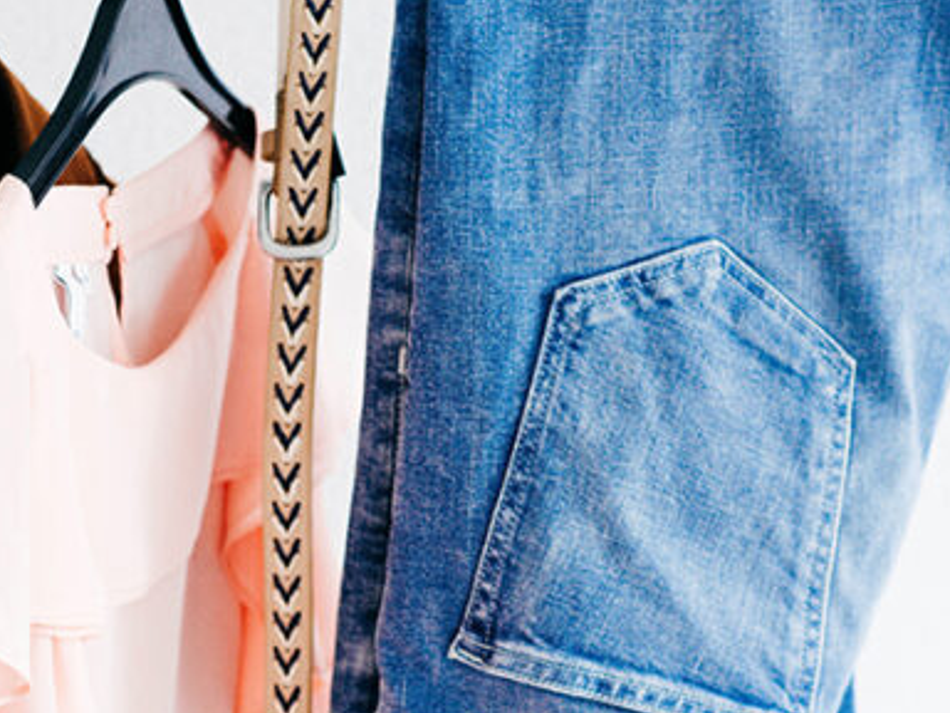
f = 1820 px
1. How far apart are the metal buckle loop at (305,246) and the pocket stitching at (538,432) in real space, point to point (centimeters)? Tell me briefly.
Roughly 10.3 centimetres.
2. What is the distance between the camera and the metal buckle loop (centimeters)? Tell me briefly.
63.3 centimetres from the camera.
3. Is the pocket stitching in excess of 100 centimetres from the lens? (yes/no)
no
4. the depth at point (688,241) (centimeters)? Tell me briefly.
Estimated at 61.6 centimetres.
